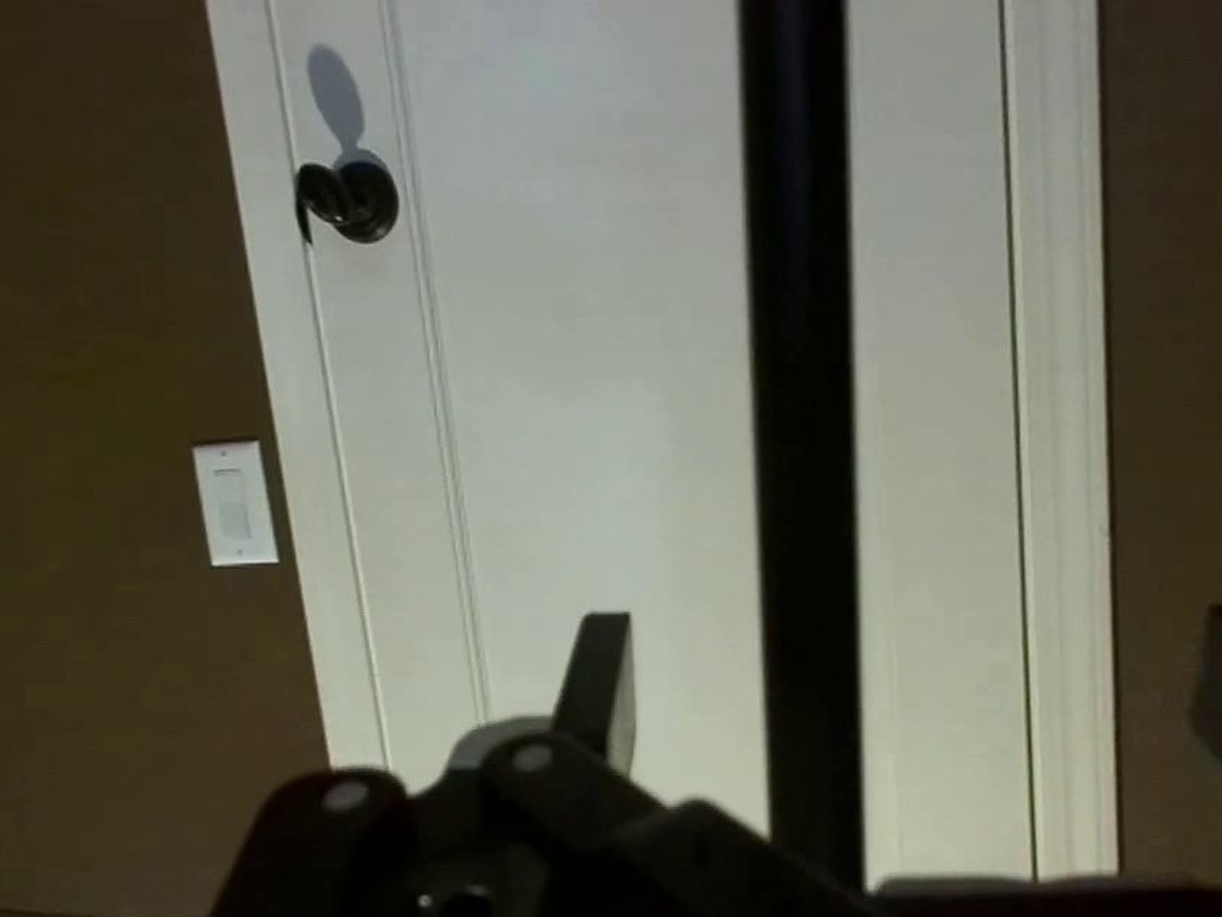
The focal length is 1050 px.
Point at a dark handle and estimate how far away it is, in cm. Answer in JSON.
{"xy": [347, 195], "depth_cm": 88.5}
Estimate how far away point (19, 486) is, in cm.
106.4
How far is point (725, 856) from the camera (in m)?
0.09
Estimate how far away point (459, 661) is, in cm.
96.4
